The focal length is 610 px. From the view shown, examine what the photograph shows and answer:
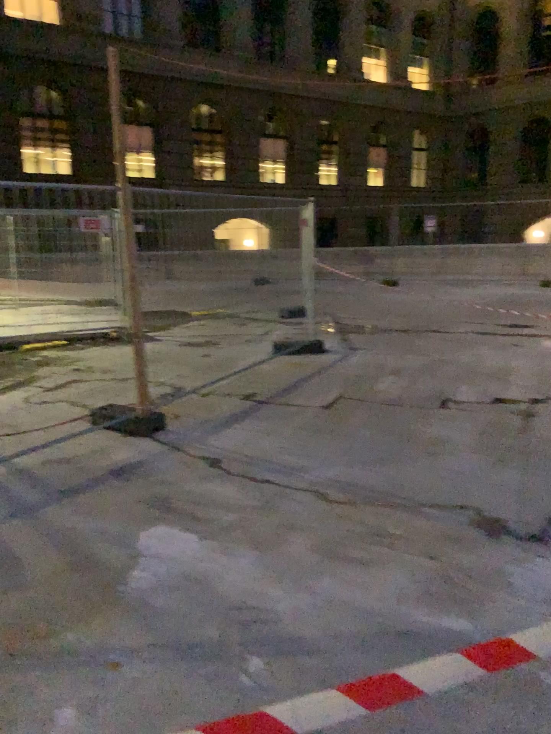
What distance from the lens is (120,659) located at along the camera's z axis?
2336 millimetres

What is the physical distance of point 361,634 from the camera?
2.44 metres

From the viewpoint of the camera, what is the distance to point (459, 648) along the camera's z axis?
7.67 feet

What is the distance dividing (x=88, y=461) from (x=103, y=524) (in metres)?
0.98

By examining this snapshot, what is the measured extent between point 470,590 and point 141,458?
249 centimetres

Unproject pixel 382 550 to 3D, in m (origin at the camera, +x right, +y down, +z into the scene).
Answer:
(0.54, 0.97, 3.09)

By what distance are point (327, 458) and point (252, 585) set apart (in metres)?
1.63

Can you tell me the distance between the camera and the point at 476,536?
318cm

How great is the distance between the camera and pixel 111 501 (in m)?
3.72

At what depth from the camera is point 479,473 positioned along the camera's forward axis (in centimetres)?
398

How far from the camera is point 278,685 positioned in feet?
7.17

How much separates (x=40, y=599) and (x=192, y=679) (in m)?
0.93

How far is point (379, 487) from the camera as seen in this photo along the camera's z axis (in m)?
3.85

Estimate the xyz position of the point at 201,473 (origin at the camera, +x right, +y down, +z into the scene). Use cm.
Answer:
(-50, 77, 413)

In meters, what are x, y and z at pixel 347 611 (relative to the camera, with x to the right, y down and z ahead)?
(0.31, 1.07, 2.60)

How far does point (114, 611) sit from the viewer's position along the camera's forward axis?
2.65 metres

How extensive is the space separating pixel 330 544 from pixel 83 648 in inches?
51.1
